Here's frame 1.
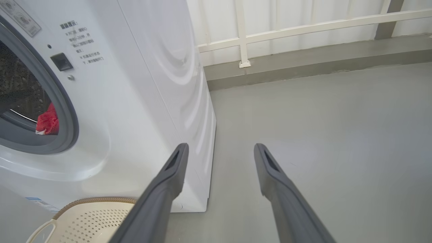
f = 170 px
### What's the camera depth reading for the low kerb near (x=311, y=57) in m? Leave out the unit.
1.043

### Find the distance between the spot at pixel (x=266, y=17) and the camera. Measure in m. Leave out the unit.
1.013

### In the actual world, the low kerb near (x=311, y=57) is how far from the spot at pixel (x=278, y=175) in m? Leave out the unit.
1.239

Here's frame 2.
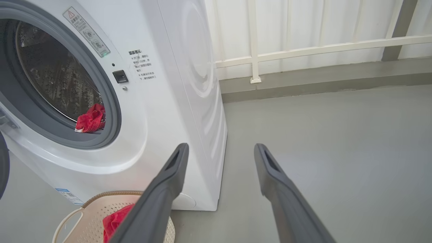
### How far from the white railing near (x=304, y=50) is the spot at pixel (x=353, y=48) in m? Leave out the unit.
0.293

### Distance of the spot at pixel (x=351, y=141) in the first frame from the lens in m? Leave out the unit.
0.604

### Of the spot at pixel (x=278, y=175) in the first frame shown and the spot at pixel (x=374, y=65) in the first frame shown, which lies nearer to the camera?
spot at pixel (x=278, y=175) in the first frame shown

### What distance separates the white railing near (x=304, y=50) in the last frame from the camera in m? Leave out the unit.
1.095

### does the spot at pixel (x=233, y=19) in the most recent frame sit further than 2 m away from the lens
no

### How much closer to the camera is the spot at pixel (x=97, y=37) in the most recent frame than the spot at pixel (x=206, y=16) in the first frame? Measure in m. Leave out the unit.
0.768

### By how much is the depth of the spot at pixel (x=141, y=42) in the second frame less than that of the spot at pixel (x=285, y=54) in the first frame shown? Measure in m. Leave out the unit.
0.922

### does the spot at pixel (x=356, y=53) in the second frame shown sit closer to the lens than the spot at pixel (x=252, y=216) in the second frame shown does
no

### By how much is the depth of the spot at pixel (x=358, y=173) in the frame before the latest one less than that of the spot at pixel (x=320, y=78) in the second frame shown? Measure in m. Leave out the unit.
0.571

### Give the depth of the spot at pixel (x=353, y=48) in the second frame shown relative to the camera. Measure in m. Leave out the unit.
1.010

